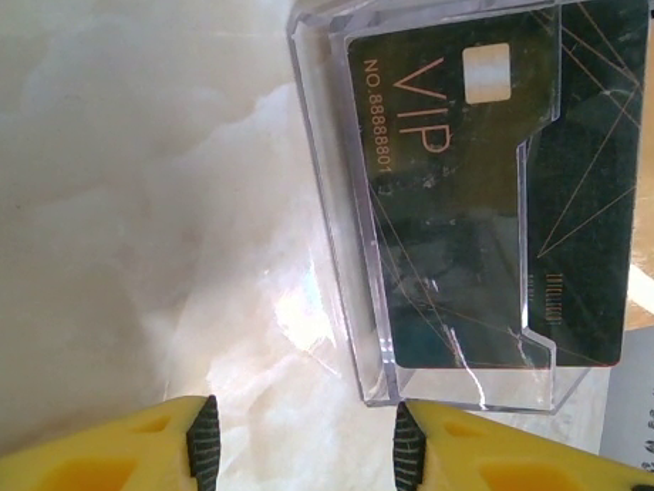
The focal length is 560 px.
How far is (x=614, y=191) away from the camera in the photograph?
11.6 cm

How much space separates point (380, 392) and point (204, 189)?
0.307 feet

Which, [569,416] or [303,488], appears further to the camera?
[569,416]

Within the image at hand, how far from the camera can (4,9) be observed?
66mm

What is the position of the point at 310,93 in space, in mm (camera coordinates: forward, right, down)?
(118, -4, -32)

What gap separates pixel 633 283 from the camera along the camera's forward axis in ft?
0.478

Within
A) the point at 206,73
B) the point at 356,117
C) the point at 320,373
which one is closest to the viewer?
the point at 206,73

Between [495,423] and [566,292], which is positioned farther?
[566,292]

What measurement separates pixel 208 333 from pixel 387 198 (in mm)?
49

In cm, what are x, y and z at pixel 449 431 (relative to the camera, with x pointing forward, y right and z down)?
(7.9, 1.7, 2.6)

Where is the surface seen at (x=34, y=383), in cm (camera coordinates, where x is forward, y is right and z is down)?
(7.8, -4.2, 2.0)

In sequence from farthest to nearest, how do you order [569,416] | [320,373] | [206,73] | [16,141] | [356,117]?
[569,416] → [320,373] → [356,117] → [206,73] → [16,141]

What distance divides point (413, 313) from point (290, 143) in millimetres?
54

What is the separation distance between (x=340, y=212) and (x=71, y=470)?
82 millimetres

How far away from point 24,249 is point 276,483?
0.275 ft

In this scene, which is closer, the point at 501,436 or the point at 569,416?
the point at 501,436

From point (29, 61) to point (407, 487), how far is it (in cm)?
8.1

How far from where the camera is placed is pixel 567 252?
0.123 m

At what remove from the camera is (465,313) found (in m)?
0.136

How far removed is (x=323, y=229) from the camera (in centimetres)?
13.0

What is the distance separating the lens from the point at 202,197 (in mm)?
98

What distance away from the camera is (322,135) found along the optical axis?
0.406 ft

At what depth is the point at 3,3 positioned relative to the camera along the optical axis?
6.6 cm
